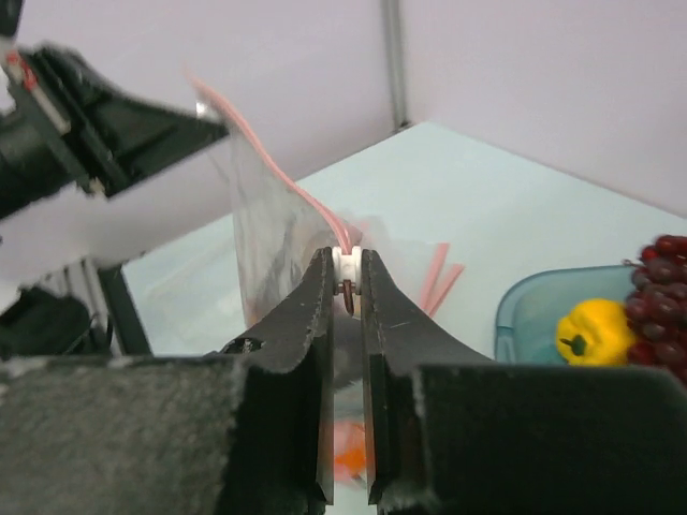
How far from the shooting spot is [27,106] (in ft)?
0.866

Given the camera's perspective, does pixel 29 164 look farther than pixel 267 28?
No

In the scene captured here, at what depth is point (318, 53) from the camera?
77.2cm

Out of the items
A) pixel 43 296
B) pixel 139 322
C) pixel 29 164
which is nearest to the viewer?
pixel 29 164

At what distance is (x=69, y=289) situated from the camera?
25.33 inches

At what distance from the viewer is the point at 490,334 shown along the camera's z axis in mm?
511

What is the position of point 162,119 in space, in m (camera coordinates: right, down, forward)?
(-0.132, -0.073, 0.295)

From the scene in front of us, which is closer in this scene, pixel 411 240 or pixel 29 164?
pixel 29 164

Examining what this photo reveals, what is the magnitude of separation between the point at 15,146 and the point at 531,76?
0.657 m

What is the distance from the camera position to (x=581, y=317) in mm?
407

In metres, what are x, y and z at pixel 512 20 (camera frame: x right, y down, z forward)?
(0.254, -0.303, 0.626)

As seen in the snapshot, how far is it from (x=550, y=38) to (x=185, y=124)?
21.24 inches

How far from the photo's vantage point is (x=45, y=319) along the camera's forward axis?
1.387 feet

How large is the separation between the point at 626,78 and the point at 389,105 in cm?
47.5

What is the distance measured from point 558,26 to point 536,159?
0.209 meters

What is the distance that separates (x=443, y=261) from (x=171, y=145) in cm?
44.1

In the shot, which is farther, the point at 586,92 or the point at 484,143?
the point at 484,143

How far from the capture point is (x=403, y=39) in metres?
0.828

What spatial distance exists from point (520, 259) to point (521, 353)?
0.204m

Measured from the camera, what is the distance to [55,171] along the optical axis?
0.285m

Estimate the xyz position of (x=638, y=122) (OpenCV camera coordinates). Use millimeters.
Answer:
(395, -130, 544)

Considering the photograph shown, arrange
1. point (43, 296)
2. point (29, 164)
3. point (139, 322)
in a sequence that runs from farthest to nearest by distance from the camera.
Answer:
point (139, 322)
point (43, 296)
point (29, 164)

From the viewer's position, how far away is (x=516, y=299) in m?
0.440
